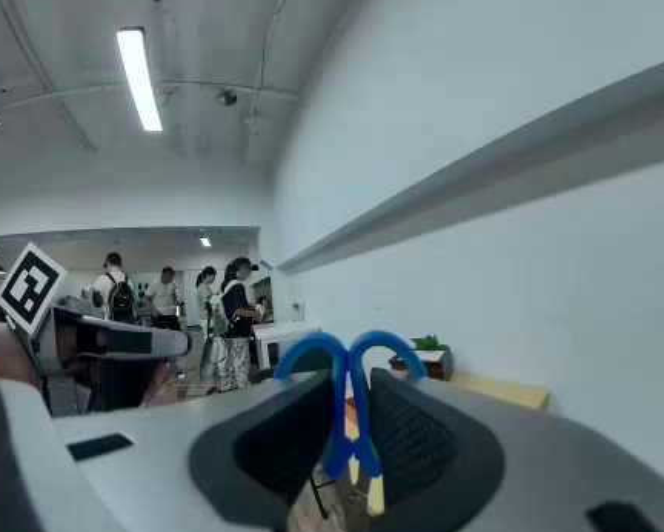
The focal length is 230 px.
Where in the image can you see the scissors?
(348, 374)

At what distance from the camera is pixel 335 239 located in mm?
1789

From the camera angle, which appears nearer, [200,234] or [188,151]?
[188,151]

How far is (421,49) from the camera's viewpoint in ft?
2.195

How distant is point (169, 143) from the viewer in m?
2.996

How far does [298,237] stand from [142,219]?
8.858 ft

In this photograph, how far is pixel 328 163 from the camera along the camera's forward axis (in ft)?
5.062

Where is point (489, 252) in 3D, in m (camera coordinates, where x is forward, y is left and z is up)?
(0.696, -0.541, 0.043)

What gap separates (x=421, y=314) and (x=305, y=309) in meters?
1.938

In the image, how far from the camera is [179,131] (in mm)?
2734

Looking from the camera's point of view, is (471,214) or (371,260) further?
(371,260)

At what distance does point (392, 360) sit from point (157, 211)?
387.3 cm

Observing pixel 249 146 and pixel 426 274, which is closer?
pixel 426 274

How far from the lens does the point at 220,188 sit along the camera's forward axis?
3.520 metres

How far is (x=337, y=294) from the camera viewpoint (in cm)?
189.7

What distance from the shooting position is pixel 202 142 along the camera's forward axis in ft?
10.105

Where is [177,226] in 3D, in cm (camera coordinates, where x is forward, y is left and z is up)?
(322.1, 237.9, 58.4)

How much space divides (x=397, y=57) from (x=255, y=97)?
1.939 m

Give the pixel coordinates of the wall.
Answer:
(594, 251)
